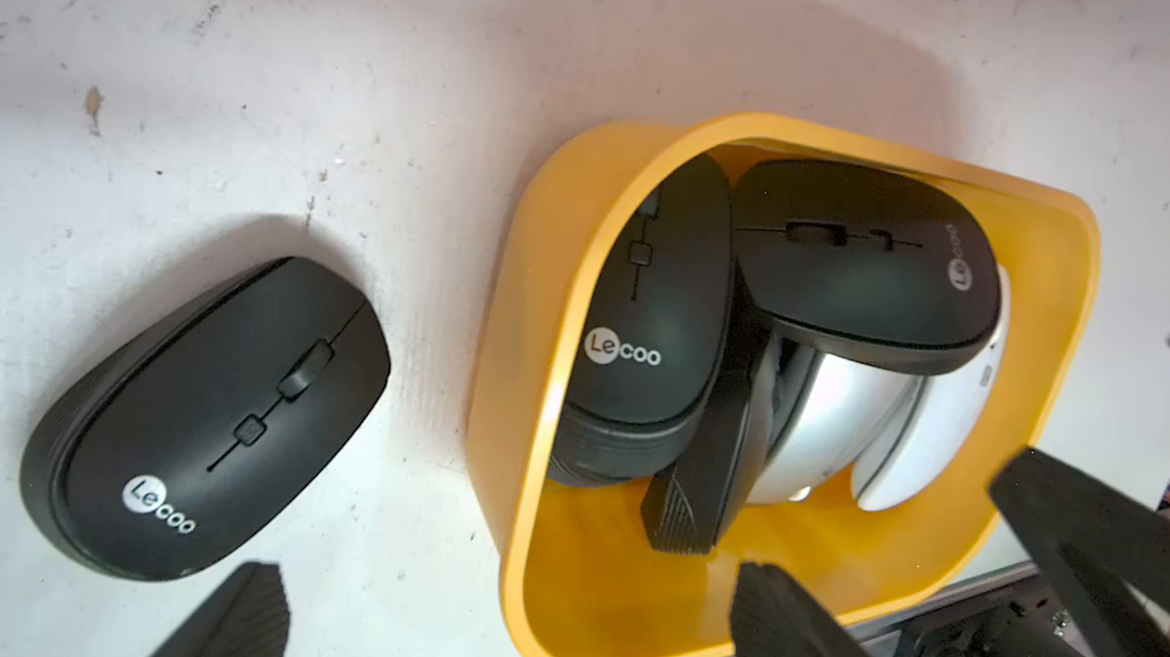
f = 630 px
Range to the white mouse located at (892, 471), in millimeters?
254 mm
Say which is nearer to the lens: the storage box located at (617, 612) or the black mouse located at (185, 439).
The black mouse
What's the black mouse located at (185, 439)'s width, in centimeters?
5.9 cm
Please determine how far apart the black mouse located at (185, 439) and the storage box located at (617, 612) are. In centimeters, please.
14.5 cm
